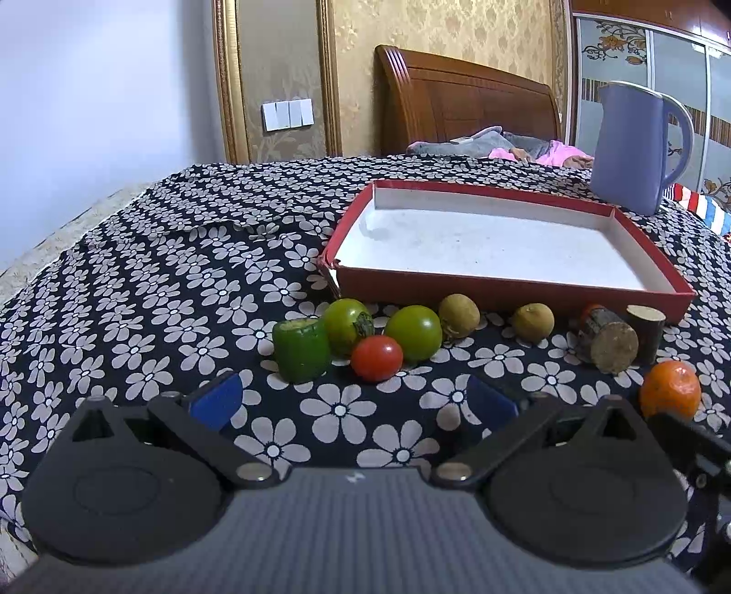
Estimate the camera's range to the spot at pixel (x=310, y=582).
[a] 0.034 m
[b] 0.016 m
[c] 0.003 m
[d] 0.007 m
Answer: [a]
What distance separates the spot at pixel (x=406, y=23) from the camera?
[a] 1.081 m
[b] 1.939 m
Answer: [a]
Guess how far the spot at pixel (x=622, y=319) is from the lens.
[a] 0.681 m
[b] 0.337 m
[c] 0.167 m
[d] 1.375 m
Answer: [c]
